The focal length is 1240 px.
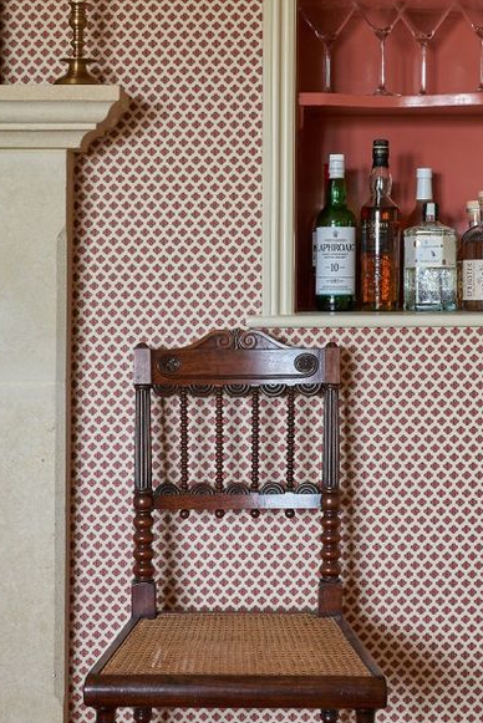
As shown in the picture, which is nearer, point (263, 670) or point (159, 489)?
point (263, 670)

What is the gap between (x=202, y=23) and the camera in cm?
257

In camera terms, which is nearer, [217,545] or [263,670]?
[263,670]

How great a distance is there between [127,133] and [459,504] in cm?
103

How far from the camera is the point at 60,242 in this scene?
2.47 metres

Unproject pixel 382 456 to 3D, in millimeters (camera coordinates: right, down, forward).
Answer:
(293, 197, 2592)

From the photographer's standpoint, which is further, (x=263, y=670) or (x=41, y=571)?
(x=41, y=571)

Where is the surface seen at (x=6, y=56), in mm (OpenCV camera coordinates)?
(-486, -632, 2551)

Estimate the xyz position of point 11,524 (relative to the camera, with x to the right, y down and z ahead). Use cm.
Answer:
(-46, 33, 247)

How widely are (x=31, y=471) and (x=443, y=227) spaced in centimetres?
101

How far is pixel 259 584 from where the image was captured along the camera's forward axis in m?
2.58

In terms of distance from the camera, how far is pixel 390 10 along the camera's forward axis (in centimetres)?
273

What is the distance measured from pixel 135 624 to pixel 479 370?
88 cm

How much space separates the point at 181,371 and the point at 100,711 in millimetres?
740

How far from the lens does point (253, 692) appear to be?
1.98 meters

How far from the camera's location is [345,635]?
2.29 meters

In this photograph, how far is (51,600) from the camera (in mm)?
2472

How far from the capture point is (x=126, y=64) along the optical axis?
8.42ft

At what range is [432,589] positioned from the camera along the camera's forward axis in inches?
102

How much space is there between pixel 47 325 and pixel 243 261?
43 centimetres

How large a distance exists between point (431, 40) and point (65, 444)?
1.22 meters
